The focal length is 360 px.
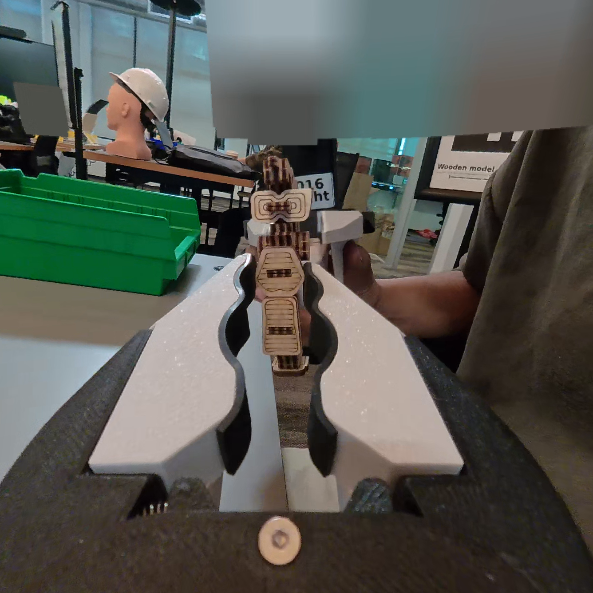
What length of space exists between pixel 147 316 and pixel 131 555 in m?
0.375

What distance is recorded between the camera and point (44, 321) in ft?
1.125

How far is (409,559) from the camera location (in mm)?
49

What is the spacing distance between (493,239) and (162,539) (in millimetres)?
398

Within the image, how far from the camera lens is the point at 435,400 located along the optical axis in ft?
0.253

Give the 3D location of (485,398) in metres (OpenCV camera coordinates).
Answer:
(0.143, 0.077, 0.277)

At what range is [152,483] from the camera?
0.060m

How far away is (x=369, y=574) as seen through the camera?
0.155 feet

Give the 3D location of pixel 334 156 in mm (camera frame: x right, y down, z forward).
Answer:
(30, -117, 299)

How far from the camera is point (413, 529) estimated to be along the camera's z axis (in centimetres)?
5.2

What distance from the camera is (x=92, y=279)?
43.1 centimetres

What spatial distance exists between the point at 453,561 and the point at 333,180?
0.955ft

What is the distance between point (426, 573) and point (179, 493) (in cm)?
3.8

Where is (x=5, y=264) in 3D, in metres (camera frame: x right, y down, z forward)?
(-0.346, -0.038, 0.412)

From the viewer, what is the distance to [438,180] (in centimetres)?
68.7

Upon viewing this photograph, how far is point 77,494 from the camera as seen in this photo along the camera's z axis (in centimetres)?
5.8
